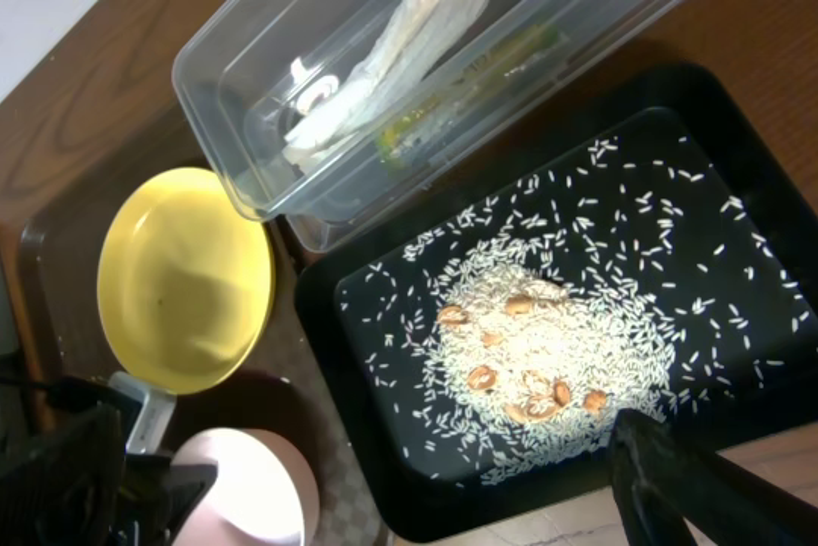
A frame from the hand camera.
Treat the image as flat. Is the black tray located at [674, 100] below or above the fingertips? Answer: above
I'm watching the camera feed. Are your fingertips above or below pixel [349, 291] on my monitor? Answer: below
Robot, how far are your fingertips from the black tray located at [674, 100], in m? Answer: 0.284 meters
